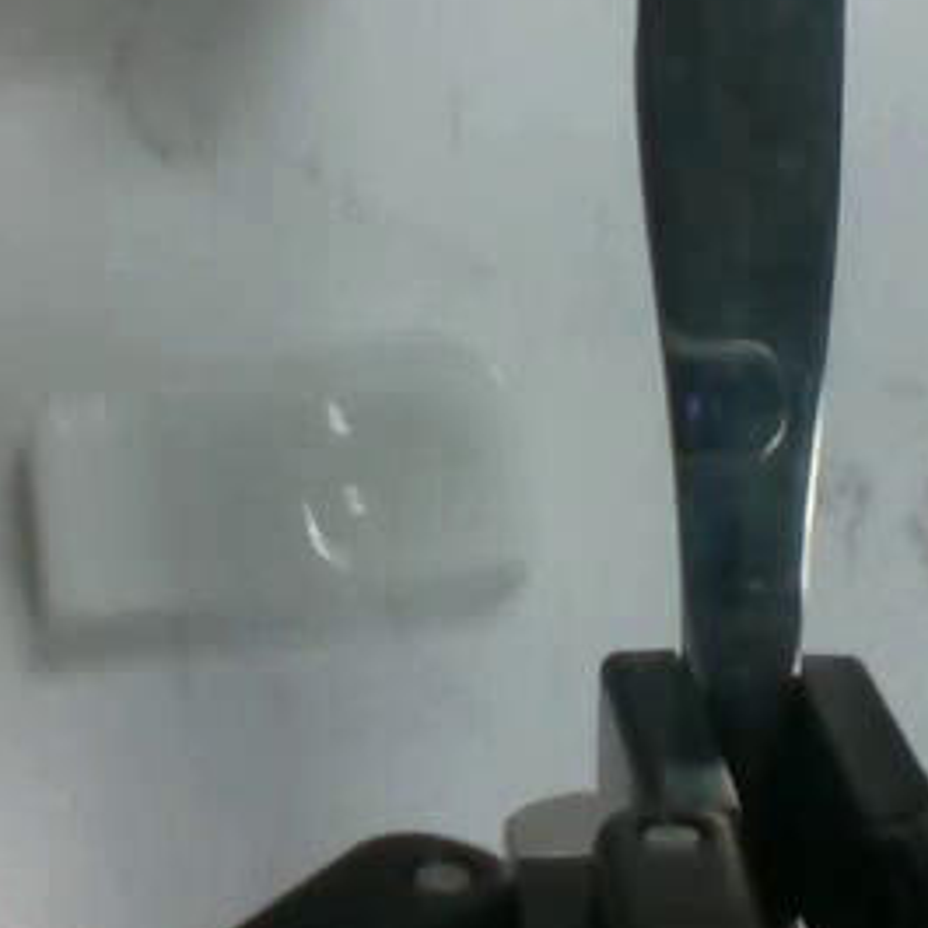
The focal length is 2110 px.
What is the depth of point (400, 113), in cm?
32.7
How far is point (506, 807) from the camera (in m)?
0.310
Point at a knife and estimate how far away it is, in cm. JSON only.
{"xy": [740, 26], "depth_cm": 17.4}
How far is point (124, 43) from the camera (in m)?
0.326
